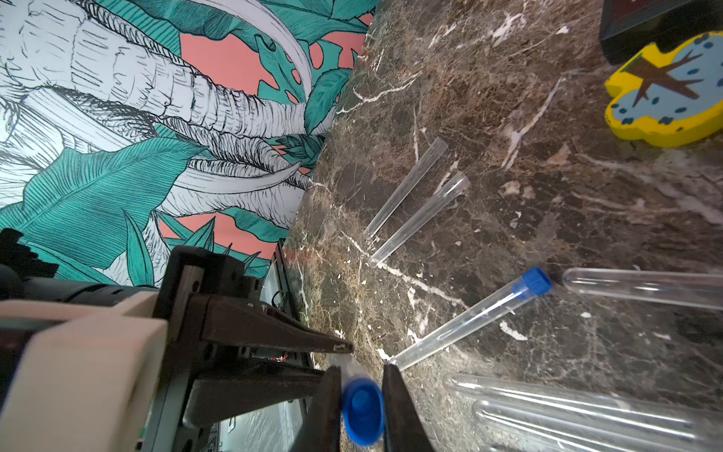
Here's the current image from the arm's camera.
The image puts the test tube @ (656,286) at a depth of thirteen centimetres.
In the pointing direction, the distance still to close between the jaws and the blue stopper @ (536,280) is seven centimetres.
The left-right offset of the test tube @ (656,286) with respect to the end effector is fifteen centimetres to the right.
